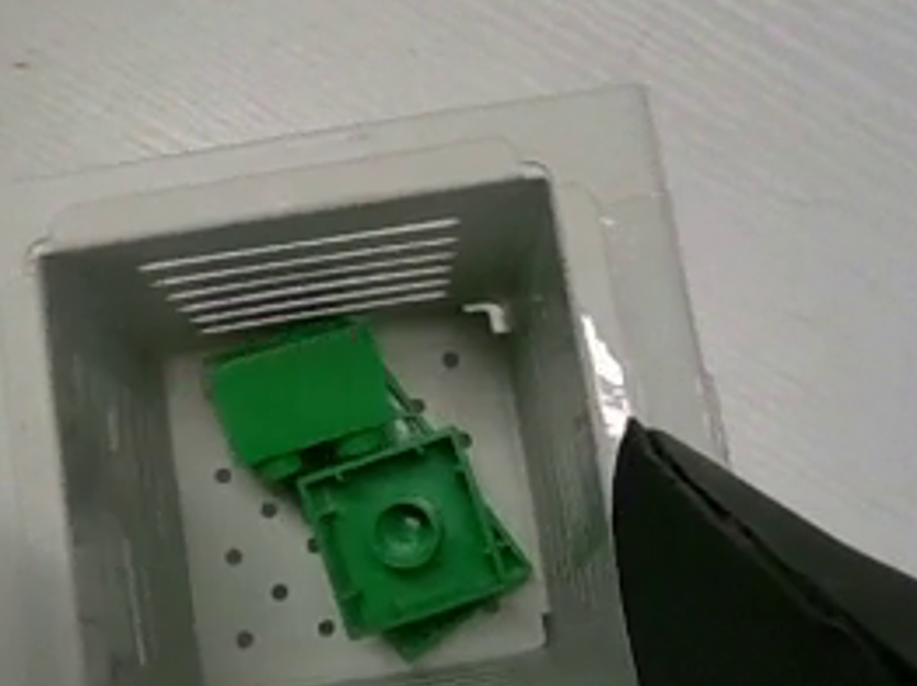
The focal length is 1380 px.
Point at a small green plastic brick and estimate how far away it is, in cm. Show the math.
Position in the image: (414, 540)
Edge pixels: (384, 450), (443, 615)
Apparent size = √((443 - 384)² + (615 - 450)²) = 175 px
Real size ≈ 3.4 cm
Depth = focal length × real size / apparent size = 1380 × 3.4 / 175 = 26.8 cm
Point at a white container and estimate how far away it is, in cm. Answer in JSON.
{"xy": [96, 306], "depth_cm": 22.8}
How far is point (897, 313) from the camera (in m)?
0.315
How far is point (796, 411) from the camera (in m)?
0.314
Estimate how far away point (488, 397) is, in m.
0.297
